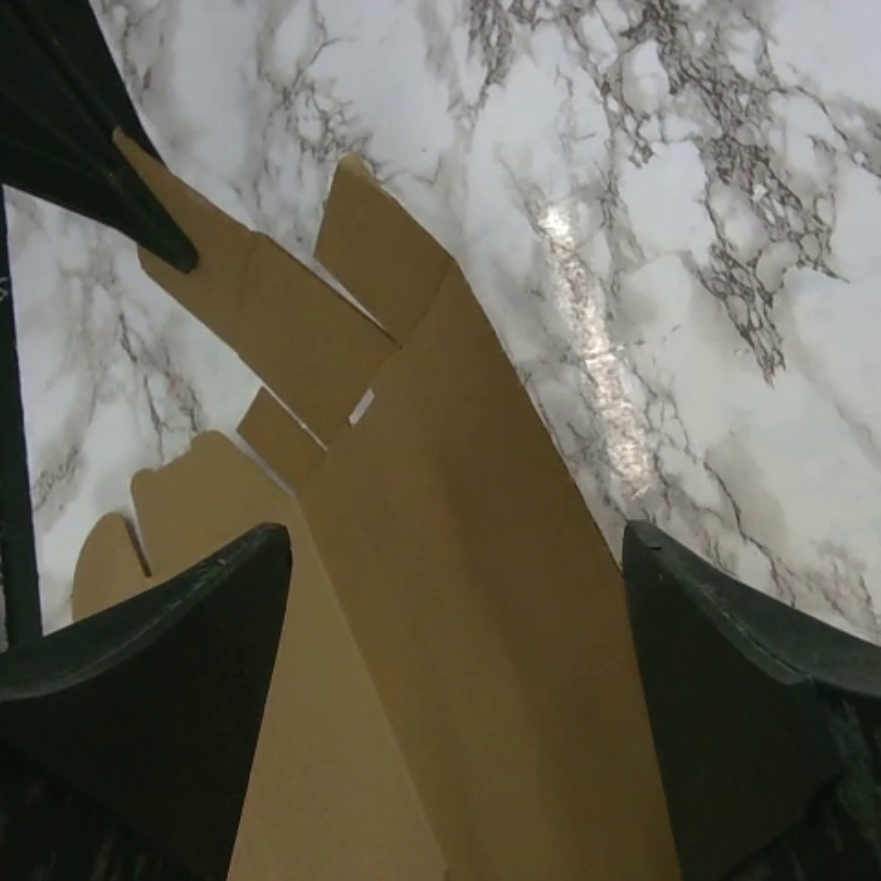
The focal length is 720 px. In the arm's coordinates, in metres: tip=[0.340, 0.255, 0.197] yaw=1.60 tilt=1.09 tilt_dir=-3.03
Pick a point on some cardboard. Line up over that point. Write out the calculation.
Cardboard: pixel (467, 738)
Where the gripper would land: (499, 557)
Error right in the image ≈ -0.023 m
Error up in the image ≈ -0.063 m
Image right, in the arm's axes = (cos(yaw), sin(yaw)) = (cos(1.60), sin(1.60)) = (-0.029, 1.000)
Image up, in the arm's axes = (-sin(yaw), cos(yaw)) = (-1.000, -0.029)
Move = error right * image right + error up * image up = -0.023 * (-0.029, 1.000) + (-0.063) * (-1.000, -0.029) = (0.064, -0.021) m
Goal = tip + move = (0.340, 0.255) + (0.064, -0.021) = (0.404, 0.234) m
Distance to move = sqrt(0.064^2 + (-0.021)^2) = 0.067 m
Lined up to begin with (within 0.02 m)? 0.067 >= 0.02, so no
